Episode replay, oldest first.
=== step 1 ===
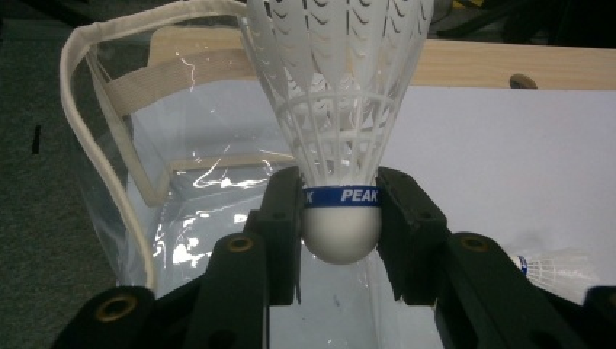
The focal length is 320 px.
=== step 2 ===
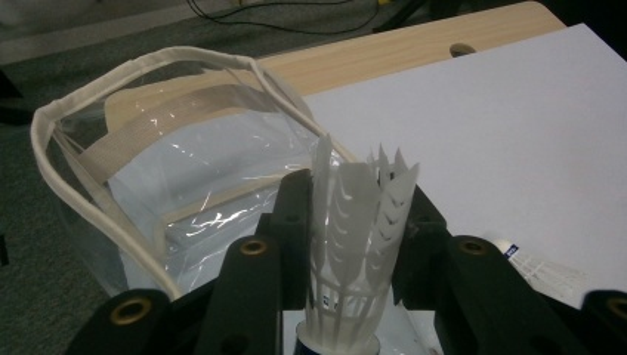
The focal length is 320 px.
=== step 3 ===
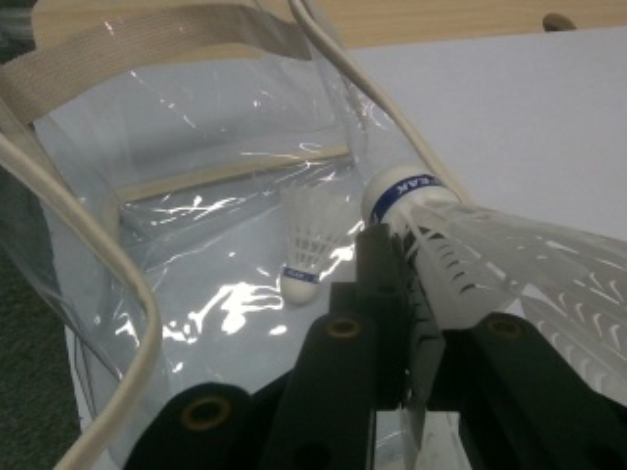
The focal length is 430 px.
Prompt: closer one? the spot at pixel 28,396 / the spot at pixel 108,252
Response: Looks like the spot at pixel 108,252.

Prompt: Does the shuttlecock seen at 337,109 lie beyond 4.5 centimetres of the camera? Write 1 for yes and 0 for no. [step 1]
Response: 1

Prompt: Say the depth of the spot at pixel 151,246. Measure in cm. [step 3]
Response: Looks like 31.1 centimetres.

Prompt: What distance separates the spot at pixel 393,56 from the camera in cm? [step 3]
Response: About 40.2 centimetres.

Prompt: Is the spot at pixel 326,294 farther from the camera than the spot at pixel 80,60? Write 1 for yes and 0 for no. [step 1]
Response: 1

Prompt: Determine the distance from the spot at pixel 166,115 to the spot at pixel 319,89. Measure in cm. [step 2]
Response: Around 25.5 centimetres, point to point.

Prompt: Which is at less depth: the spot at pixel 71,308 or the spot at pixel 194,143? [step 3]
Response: Going with the spot at pixel 71,308.

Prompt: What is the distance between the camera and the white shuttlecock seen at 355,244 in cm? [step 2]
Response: About 8.4 centimetres.

